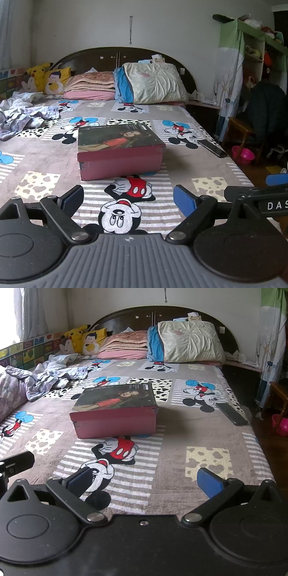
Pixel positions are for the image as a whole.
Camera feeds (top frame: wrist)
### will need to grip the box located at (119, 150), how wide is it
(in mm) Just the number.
274

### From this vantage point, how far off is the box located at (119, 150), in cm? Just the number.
49.1

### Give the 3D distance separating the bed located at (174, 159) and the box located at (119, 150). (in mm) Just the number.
261

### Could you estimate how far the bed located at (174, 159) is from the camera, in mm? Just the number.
643

